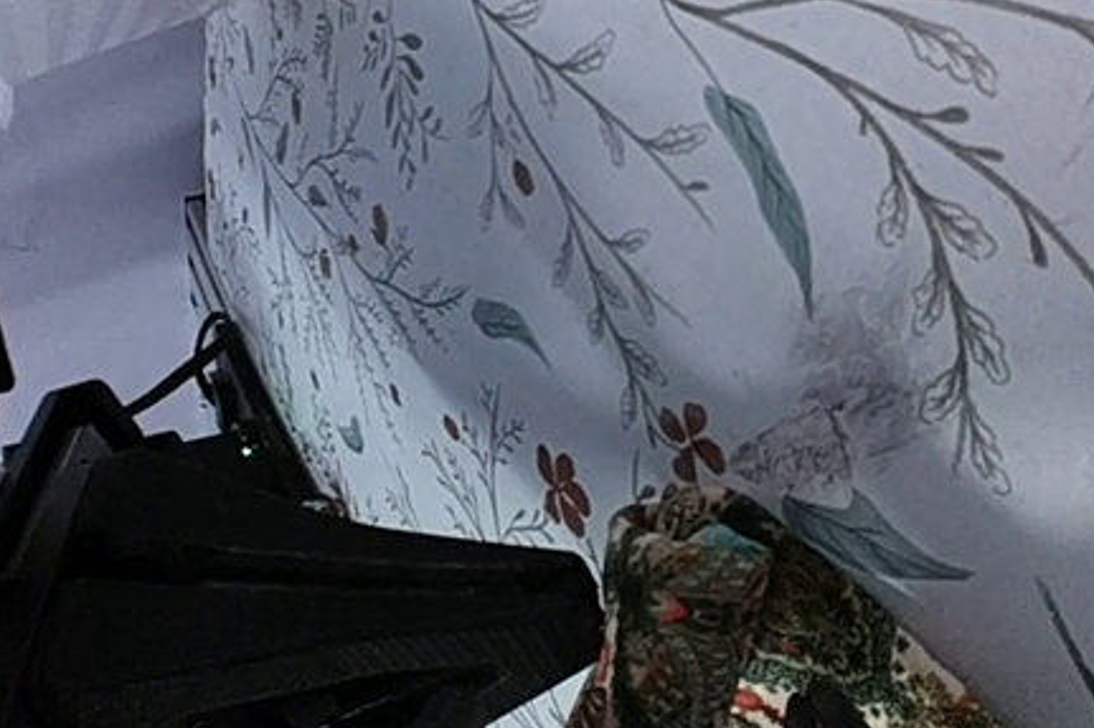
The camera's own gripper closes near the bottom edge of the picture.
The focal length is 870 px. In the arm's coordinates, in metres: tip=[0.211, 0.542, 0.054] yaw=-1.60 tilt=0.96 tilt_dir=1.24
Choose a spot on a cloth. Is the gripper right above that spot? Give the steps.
Cloth: pixel (729, 615)
Going straight down, the gripper lands at: (743, 666)
Gap right in the image ≈ -0.005 m
Gap up in the image ≈ 0.006 m
Image right, in the arm's axes = (cos(yaw), sin(yaw)) = (cos(-1.60), sin(-1.60)) = (-0.029, -1.000)
Image up, in the arm's axes = (-sin(yaw), cos(yaw)) = (1.000, -0.029)
Move = gap right × image right + gap up × image up = -0.005 × (-0.029, -1.000) + 0.006 × (1.000, -0.029) = (0.006, 0.005) m
Goal = tip + move = (0.211, 0.542) + (0.006, 0.005) = (0.217, 0.547) m
Length of the move = √(0.006² + 0.005²) = 0.008 m
Lined up (within 0.02 m)? 0.008 < 0.02, so yes
